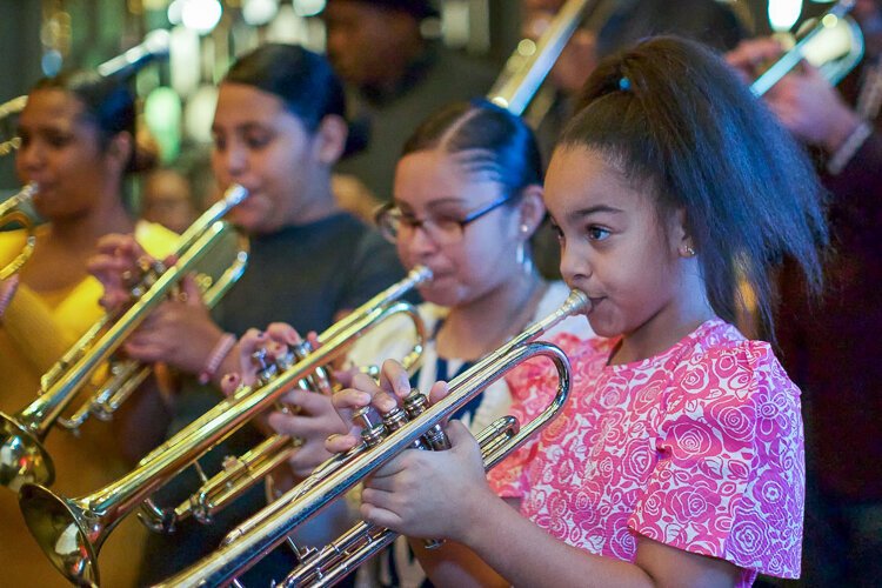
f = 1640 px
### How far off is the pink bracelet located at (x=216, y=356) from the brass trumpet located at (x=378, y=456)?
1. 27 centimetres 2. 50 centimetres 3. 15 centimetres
2

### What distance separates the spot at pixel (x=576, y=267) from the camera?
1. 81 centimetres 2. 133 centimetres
2

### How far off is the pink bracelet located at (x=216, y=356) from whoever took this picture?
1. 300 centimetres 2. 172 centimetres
2

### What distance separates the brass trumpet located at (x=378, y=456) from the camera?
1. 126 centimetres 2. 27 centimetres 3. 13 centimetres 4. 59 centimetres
1

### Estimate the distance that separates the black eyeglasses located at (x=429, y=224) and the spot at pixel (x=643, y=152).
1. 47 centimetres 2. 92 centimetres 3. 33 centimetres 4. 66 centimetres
3

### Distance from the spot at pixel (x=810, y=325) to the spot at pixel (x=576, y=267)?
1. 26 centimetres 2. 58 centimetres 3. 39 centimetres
3

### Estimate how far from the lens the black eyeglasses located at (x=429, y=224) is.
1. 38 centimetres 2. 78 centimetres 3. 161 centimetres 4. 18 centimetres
3

